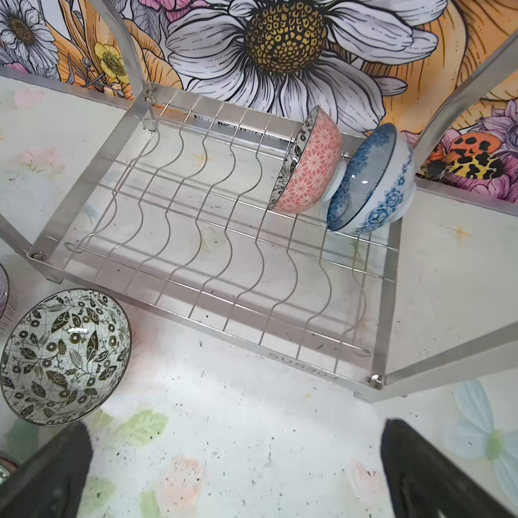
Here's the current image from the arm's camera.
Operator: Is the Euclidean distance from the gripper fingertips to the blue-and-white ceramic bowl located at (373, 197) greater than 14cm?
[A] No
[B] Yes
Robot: B
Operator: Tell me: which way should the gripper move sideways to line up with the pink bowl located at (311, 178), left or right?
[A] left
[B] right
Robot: B
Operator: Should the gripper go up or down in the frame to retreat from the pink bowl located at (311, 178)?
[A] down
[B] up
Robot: A
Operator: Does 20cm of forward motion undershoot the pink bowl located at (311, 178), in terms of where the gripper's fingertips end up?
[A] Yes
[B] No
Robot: A
